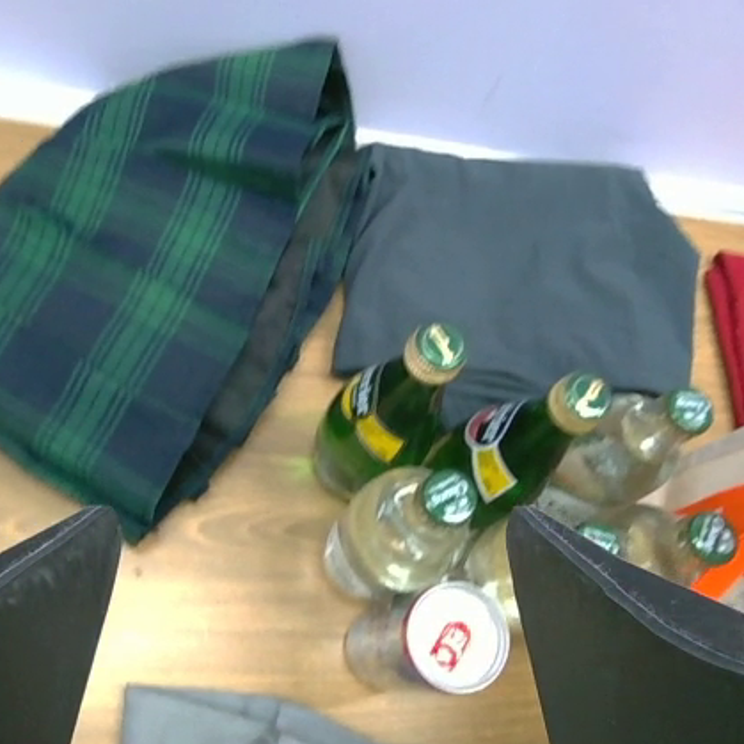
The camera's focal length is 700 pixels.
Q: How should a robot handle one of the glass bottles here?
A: Grip it gently and keep it upright.
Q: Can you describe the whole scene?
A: Green and clear glass bottles with green caps stand close together on a light wooden surface, with a can in front of them. Behind and to the left are a dark gray cloth and a green and navy plaid fabric, and a bit of red fabric shows at the right edge. Two dark gripper fingers reach in from the lower corners, and a pale wall rises at the back.
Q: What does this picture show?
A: A gripper's dark fingers frame a wooden surface holding a group of capped bottles, a can and several pieces of folded fabric.
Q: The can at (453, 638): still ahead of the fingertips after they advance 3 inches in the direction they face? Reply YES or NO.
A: NO
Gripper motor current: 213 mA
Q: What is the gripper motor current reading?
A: 213 mA
